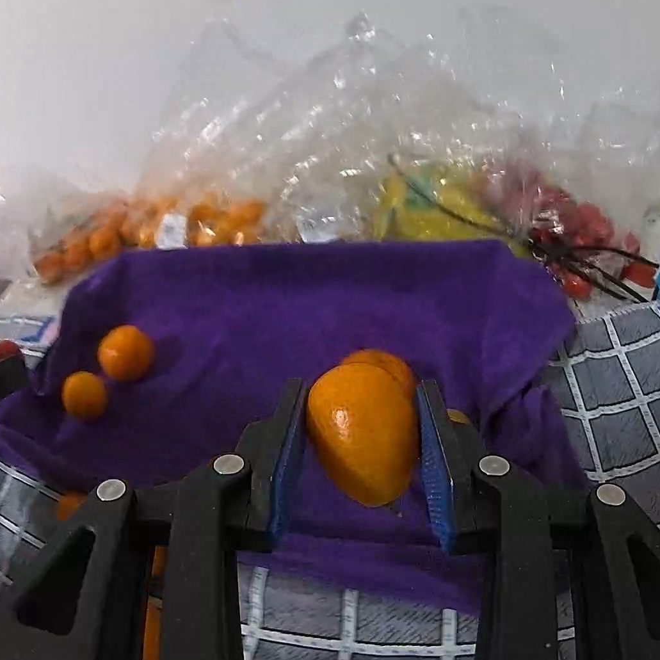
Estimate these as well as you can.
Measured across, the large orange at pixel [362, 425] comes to 29 millimeters.
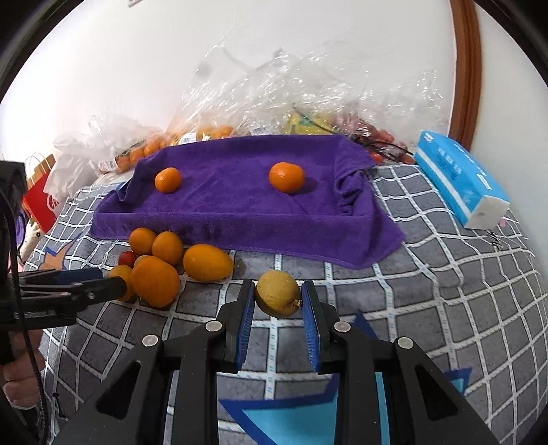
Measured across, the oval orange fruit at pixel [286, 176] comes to 42 millimeters.
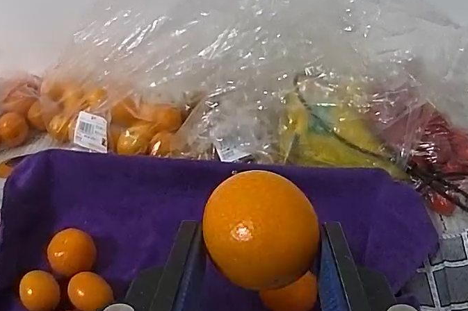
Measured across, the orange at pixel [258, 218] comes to 30 millimeters.
